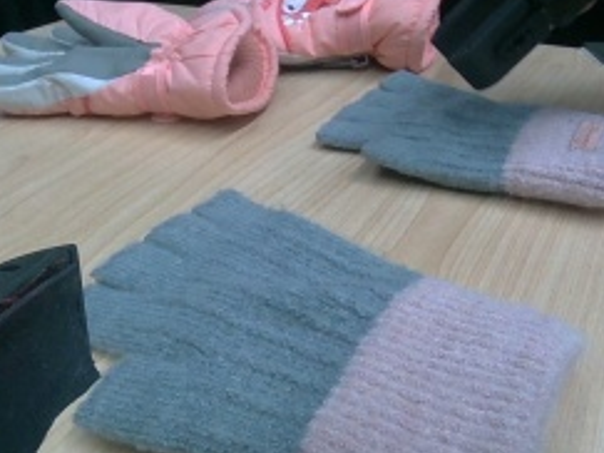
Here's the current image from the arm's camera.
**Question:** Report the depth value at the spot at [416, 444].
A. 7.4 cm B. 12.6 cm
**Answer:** B. 12.6 cm

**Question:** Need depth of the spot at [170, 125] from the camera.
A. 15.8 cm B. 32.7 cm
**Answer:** B. 32.7 cm

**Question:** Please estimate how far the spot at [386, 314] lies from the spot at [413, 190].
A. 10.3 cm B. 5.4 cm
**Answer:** A. 10.3 cm

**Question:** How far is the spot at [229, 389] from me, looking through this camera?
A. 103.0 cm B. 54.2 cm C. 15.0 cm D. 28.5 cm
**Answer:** C. 15.0 cm

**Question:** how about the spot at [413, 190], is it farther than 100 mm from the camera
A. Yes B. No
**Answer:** A. Yes

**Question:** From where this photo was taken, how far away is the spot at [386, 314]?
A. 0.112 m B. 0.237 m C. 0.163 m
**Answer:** C. 0.163 m

